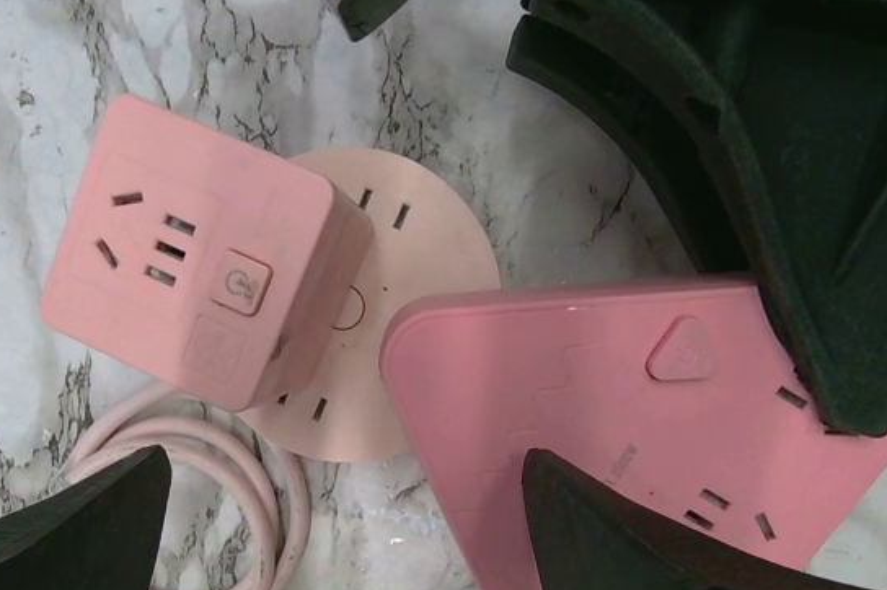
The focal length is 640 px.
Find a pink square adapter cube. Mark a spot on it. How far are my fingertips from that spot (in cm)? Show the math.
Where the fingertips would meet: pixel (345, 463), depth: about 14.9 cm
Pink square adapter cube: pixel (207, 261), depth: about 15.0 cm
Ahead = object depth - fingertip depth = 15.0 - 14.9 = 0.1 cm
Right of the fingertips: about -3.2 cm
Down from the fingertips: about -4.7 cm
Distance = sqrt(ahead^2 + right^2 + down^2) = sqrt(0.1^2 + (-3.2)^2 + (-4.7)^2) = 5.7 cm
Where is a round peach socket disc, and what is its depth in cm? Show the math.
Location: (428, 251)
Edge pixels: (349, 460), (408, 159)
Apparent size = sqrt((408 - 349)^2 + (460 - 159)^2) = 307 px
True size: about 9.7 cm
Depth = focal length * true size / apparent size = 640 * 9.7 / 307 = 20.2 cm
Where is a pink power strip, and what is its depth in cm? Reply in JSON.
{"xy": [659, 387], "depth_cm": 14.7}
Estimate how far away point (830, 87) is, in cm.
12.3
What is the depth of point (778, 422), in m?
0.146
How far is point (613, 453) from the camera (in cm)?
15.1
